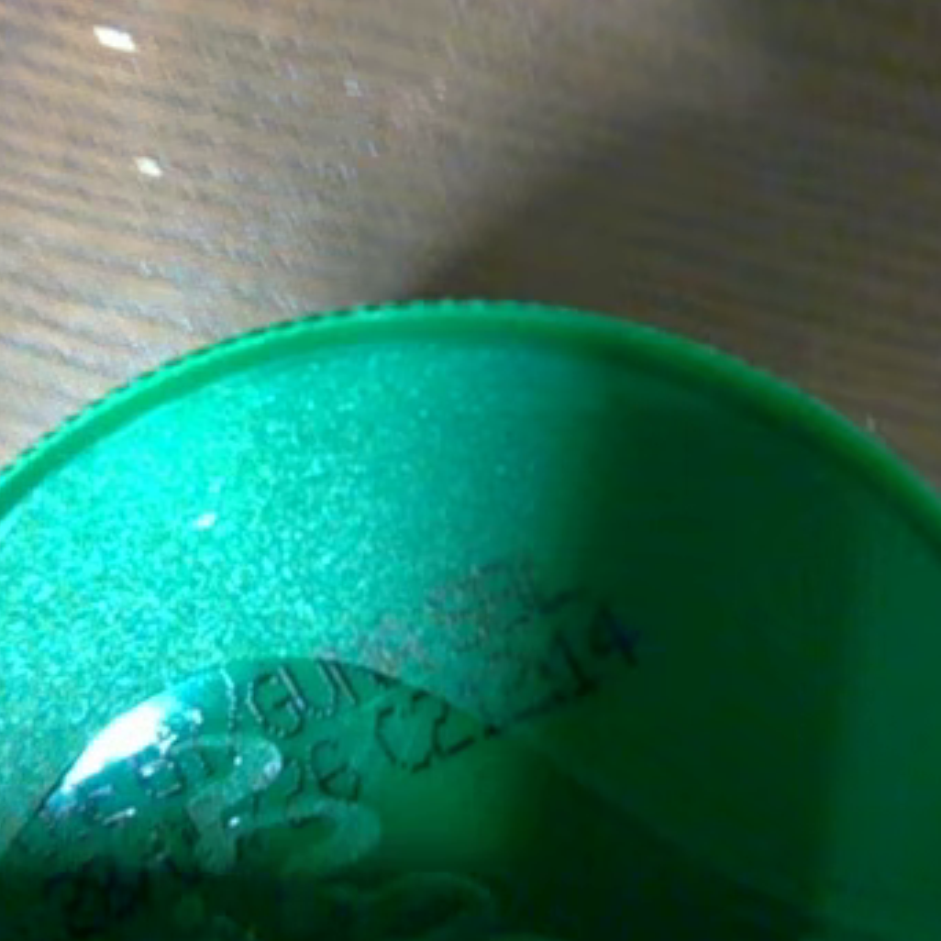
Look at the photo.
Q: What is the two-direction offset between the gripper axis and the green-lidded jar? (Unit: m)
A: 0.002 metres to the right / 0.031 metres up
